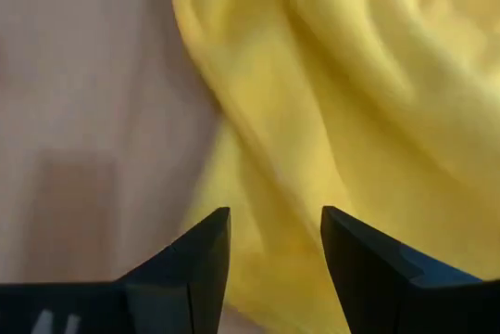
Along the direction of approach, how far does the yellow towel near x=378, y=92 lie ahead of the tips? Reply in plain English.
2.5 inches from the fingertips.

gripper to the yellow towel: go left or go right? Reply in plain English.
Looks like right.

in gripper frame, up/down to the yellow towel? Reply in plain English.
1.5 inches up in the tool frame.

